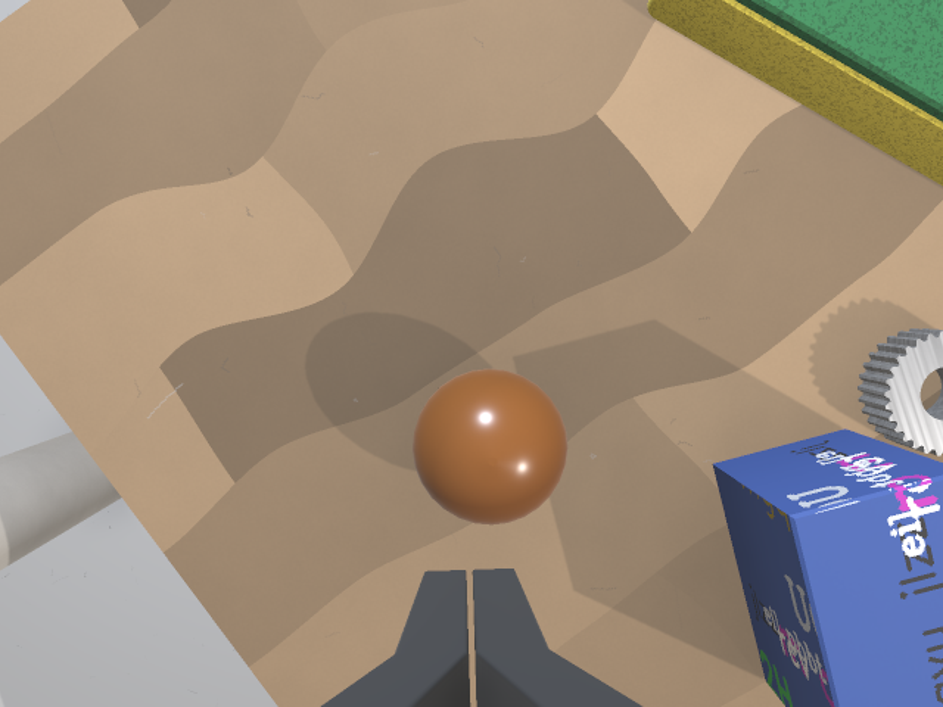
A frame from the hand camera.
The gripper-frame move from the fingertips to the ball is 0 inches to the right, 0 inches up and 3 inches forward.
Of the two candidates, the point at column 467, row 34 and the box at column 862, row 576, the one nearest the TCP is the box at column 862, row 576.
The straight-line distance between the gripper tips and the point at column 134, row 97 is 7 inches.
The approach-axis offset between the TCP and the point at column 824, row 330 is 5 inches.
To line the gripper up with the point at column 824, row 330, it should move 4 inches to the right and 1 inch up.
